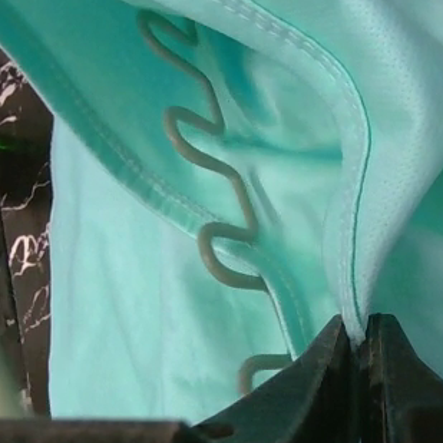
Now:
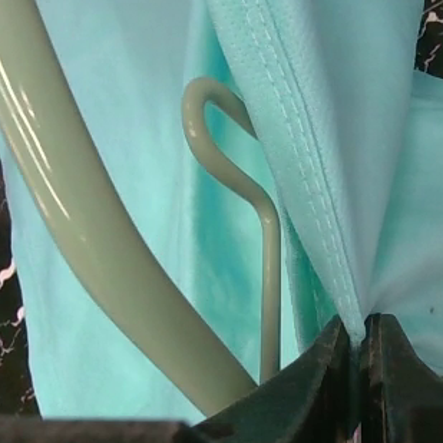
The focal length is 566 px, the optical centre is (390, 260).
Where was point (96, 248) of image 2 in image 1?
moved
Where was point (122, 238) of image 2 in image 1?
moved
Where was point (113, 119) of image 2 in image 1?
hidden
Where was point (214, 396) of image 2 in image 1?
moved
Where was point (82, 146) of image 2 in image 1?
moved
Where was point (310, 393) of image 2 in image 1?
on the gripper
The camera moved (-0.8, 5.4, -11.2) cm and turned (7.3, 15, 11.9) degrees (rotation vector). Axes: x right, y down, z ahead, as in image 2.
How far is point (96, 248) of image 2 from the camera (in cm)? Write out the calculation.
Same point in image 1: it moved, so can't triangulate
Depth by eye ≈ 9.0 cm
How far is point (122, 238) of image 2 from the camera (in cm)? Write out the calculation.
Same point in image 1: it moved, so can't triangulate
Depth by eye ≈ 9.3 cm
